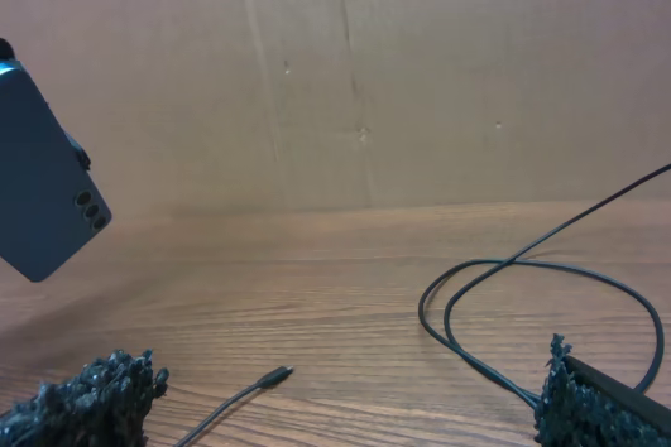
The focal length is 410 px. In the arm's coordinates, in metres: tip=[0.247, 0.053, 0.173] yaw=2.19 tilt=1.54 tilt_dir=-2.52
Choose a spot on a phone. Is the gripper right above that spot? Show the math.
Phone: at (27, 201)
Going straight down, the gripper lands: below the image
Error right in the image ≈ -0.213 m
Error up in the image ≈ 0.171 m
Image right, in the arm's axes = (cos(yaw), sin(yaw)) = (cos(2.19), sin(2.19)) = (-0.580, 0.814)
Image up, in the arm's axes = (-sin(yaw), cos(yaw)) = (-0.814, -0.580)
Move = error right × image right + error up × image up = -0.213 × (-0.580, 0.814) + 0.171 × (-0.814, -0.580) = (-0.016, -0.273) m
Target = tip + move = (0.247, 0.053) + (-0.016, -0.273) = (0.231, -0.220) m
Distance to move = √((-0.016)² + (-0.273)²) = 0.273 m
Lined up (within 0.02 m)? 0.273 ≥ 0.02, so no
